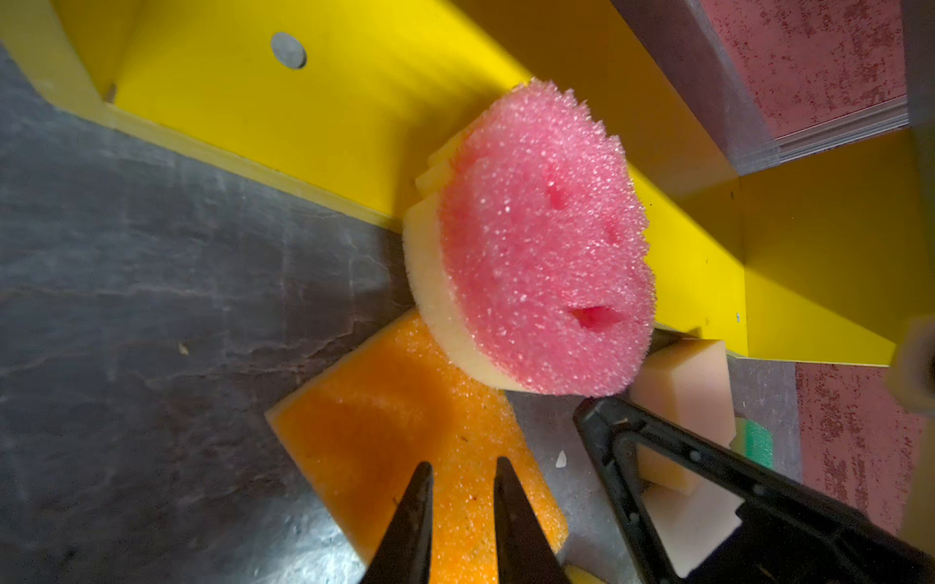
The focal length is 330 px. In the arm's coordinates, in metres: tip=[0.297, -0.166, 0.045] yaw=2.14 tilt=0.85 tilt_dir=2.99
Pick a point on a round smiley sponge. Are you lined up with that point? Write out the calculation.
Round smiley sponge: at (533, 284)
Spot straight below the gripper: (427, 460)
Error right in the image ≈ 0.016 m
Error up in the image ≈ 0.053 m
Image right, in the arm's axes = (cos(yaw), sin(yaw)) = (cos(2.14), sin(2.14)) = (-0.539, 0.842)
Image up, in the arm's axes = (-sin(yaw), cos(yaw)) = (-0.842, -0.539)
Move = error right × image right + error up × image up = 0.016 × (-0.539, 0.842) + 0.053 × (-0.842, -0.539) = (-0.053, -0.015) m
Goal = tip + move = (0.297, -0.166) + (-0.053, -0.015) = (0.244, -0.181) m
Length of the move = √((-0.053)² + (-0.015)²) = 0.055 m
Lined up (within 0.02 m)? 0.055 ≥ 0.02, so no
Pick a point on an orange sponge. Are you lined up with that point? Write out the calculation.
Orange sponge: at (394, 410)
Spot straight below the gripper: (427, 460)
Error right in the image ≈ -0.011 m
Error up in the image ≈ 0.016 m
Image right, in the arm's axes = (cos(yaw), sin(yaw)) = (cos(2.14), sin(2.14)) = (-0.539, 0.842)
Image up, in the arm's axes = (-sin(yaw), cos(yaw)) = (-0.842, -0.539)
Move = error right × image right + error up × image up = -0.011 × (-0.539, 0.842) + 0.016 × (-0.842, -0.539) = (-0.008, -0.018) m
Goal = tip + move = (0.297, -0.166) + (-0.008, -0.018) = (0.289, -0.184) m
Length of the move = √((-0.008)² + (-0.018)²) = 0.01970 m
Lined up (within 0.02 m)? 0.01970 < 0.02, so yes
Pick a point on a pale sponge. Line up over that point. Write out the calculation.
Pale sponge: at (680, 386)
Spot straight below the gripper: (427, 460)
Error right in the image ≈ 0.177 m
Error up in the image ≈ 0.009 m
Image right, in the arm's axes = (cos(yaw), sin(yaw)) = (cos(2.14), sin(2.14)) = (-0.539, 0.842)
Image up, in the arm's axes = (-sin(yaw), cos(yaw)) = (-0.842, -0.539)
Move = error right × image right + error up × image up = 0.177 × (-0.539, 0.842) + 0.009 × (-0.842, -0.539) = (-0.103, 0.144) m
Goal = tip + move = (0.297, -0.166) + (-0.103, 0.144) = (0.194, -0.022) m
Length of the move = √((-0.103)² + 0.144²) = 0.177 m
Lined up before moving (within 0.02 m)? 0.177 ≥ 0.02, so no
